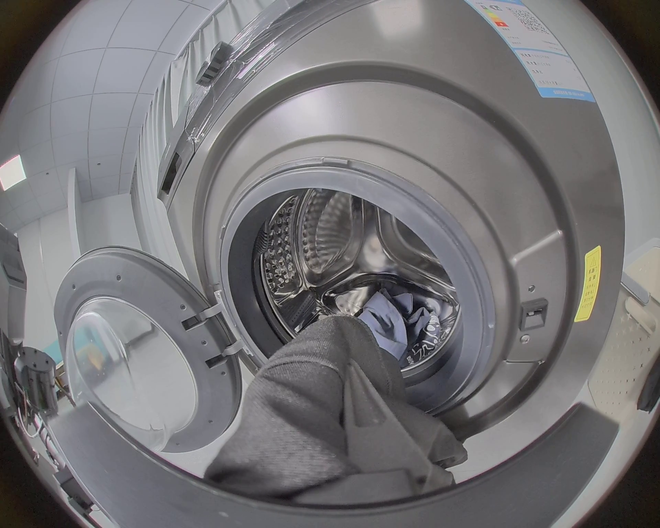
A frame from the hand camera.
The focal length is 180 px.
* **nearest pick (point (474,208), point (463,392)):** point (474,208)
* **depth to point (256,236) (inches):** 9.4
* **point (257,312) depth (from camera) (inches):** 11.4
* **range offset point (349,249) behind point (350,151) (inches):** 13.3
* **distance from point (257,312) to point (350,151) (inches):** 11.0
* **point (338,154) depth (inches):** 4.6
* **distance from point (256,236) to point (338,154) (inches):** 6.7
